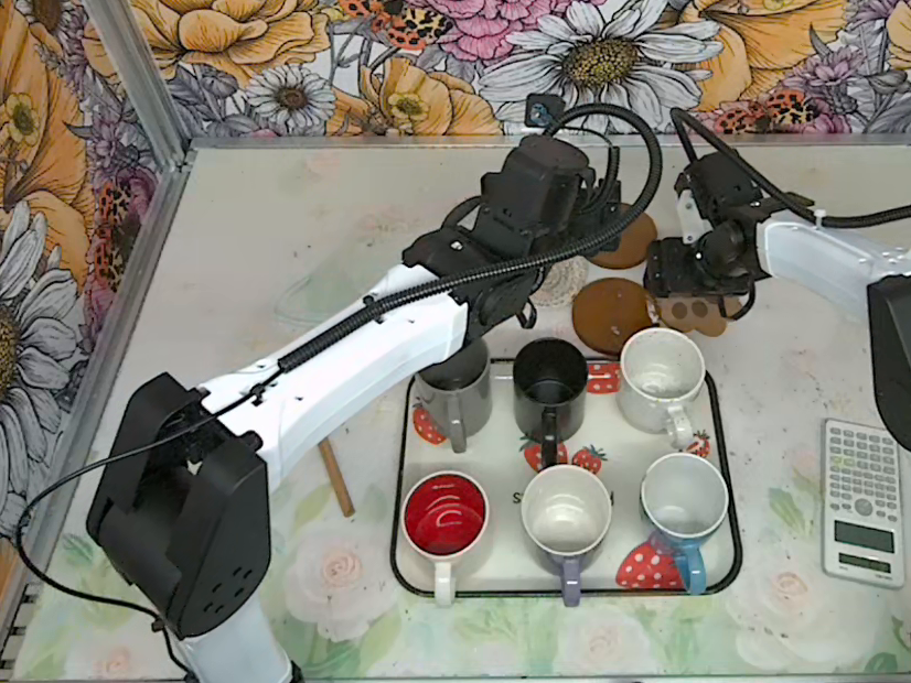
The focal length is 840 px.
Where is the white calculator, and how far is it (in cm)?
(864, 518), 87.3 cm
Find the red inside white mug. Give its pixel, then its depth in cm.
(445, 515), 86.0 cm
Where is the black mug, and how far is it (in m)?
(549, 375), 0.931 m
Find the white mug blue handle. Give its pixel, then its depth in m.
(683, 495), 0.872 m
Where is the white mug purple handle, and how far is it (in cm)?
(565, 510), 87.8 cm
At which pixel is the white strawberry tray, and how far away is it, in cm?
(611, 502), 80.2 cm
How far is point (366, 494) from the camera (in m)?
0.902
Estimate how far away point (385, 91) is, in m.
1.226
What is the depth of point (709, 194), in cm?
89.1
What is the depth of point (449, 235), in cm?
63.1
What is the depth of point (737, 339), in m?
1.025
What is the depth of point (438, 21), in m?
1.130
